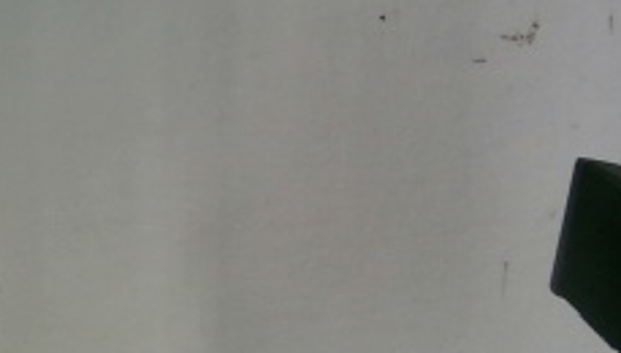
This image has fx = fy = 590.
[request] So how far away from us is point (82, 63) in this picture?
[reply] The depth is 20.7 centimeters.
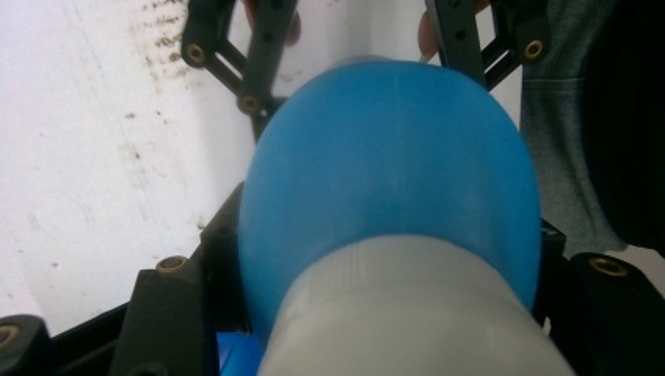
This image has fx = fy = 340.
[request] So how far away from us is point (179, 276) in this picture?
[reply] The depth is 8.0 centimeters.
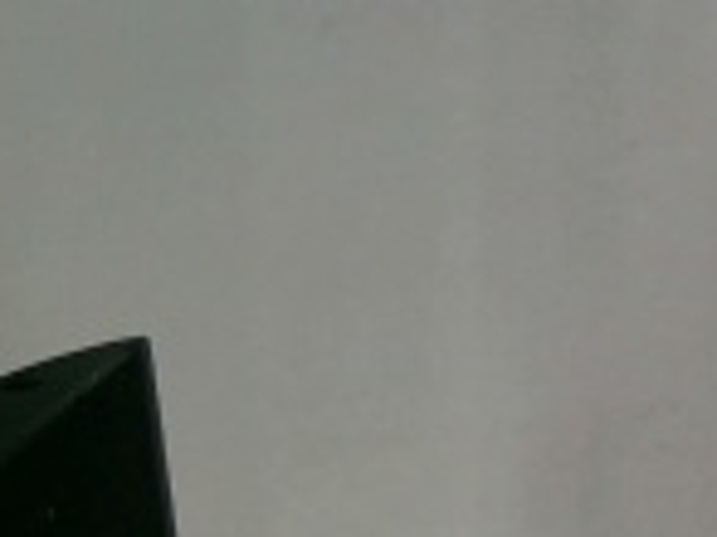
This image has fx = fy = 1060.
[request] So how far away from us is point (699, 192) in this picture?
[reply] The depth is 21.4 centimeters.
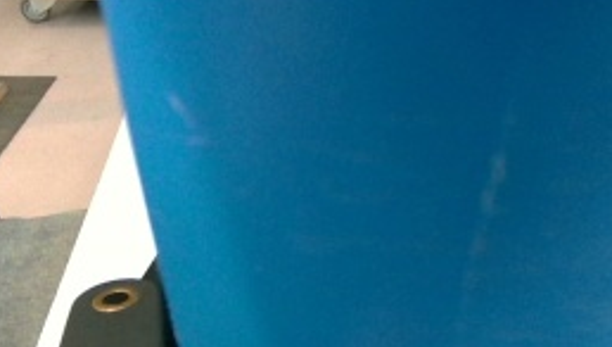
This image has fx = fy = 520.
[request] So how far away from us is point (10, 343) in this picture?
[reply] The depth is 30.8 centimeters.
